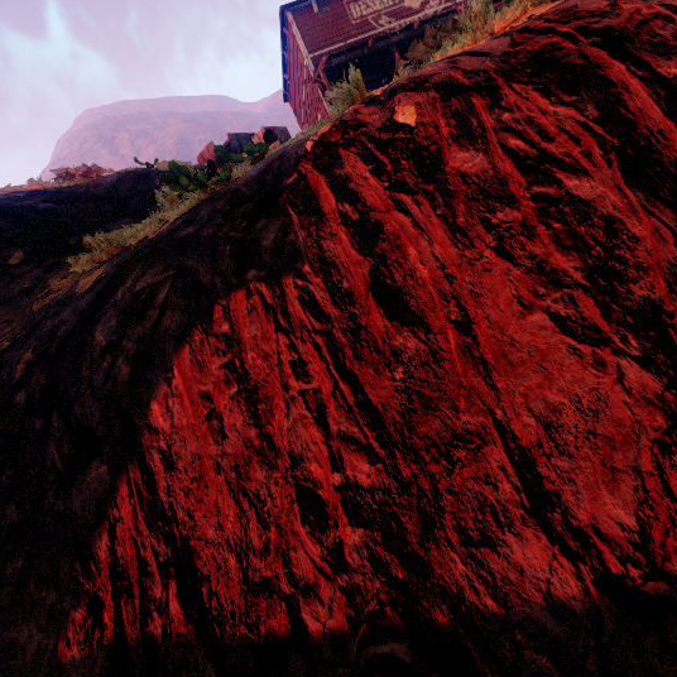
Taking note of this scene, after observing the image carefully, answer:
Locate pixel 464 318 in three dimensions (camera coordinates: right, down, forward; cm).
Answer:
(66, -10, 207)

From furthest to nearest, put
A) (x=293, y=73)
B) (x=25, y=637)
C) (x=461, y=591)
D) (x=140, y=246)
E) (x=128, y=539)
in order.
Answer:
(x=293, y=73) → (x=140, y=246) → (x=25, y=637) → (x=128, y=539) → (x=461, y=591)

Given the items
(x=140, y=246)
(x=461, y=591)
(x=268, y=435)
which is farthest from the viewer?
(x=140, y=246)

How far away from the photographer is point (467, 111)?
7.57 ft

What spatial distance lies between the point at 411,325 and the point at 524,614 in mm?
1361

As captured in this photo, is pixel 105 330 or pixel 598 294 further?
pixel 105 330

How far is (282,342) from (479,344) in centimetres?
117

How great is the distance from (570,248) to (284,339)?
165 centimetres

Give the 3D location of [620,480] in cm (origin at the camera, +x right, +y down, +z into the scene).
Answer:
(121, 61, 170)

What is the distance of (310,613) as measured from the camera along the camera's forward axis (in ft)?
6.72

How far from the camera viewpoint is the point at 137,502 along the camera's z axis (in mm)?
2744

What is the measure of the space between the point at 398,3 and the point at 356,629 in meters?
22.4

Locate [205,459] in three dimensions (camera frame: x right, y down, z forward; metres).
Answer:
(-0.81, 0.74, 2.58)

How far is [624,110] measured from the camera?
1954 mm

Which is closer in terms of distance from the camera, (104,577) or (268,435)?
(268,435)

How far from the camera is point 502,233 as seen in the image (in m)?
2.10

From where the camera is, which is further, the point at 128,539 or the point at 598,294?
the point at 128,539

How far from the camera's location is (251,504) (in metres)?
2.36

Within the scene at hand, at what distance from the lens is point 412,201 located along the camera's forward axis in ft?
7.75

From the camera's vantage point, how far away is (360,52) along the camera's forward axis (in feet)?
50.1

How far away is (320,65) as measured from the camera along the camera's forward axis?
15.6 m

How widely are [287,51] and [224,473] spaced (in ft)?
74.5

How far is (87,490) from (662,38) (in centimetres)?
443
